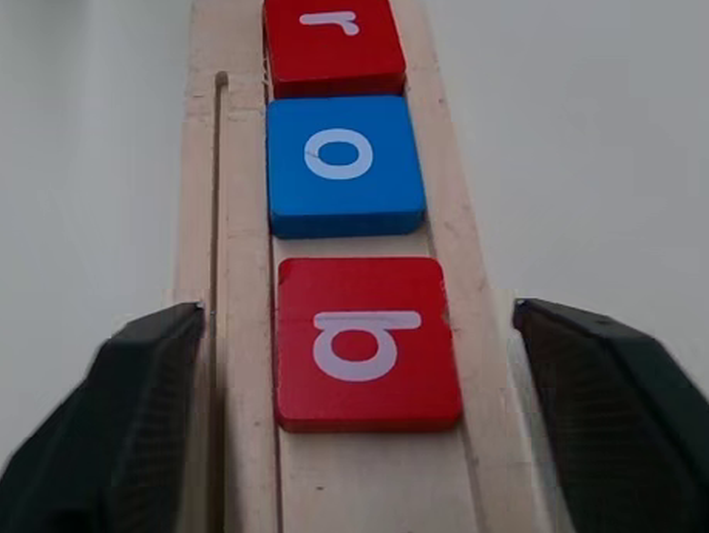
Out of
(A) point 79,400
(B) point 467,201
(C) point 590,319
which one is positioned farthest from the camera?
(B) point 467,201

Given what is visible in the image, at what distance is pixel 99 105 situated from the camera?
14.5 centimetres

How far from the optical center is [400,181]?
0.400 ft

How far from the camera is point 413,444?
100 mm

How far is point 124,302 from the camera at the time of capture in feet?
0.399

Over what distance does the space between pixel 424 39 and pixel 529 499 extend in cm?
10.8

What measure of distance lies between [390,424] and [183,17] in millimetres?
122

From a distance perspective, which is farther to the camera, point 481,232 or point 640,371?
point 481,232

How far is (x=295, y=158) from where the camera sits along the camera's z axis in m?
0.123

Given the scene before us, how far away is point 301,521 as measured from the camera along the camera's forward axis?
3.68 inches

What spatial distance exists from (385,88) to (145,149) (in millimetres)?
57

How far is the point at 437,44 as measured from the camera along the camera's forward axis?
160mm

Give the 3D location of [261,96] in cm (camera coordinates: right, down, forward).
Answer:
(-2.1, -3.9, 13.9)

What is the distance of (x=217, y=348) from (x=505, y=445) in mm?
52

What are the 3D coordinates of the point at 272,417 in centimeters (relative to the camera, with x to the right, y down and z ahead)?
(-1.4, 2.5, 10.1)

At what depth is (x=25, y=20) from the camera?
15.8cm

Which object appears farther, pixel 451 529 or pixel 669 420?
pixel 451 529

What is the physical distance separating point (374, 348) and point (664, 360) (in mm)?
43

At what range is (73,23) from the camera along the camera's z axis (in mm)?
158

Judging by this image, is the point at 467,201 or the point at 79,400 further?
the point at 467,201

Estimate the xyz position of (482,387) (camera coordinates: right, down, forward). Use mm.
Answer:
(22, 21, 107)

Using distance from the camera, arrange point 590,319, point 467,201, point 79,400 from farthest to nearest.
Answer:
1. point 467,201
2. point 590,319
3. point 79,400

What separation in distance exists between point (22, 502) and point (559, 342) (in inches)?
2.86
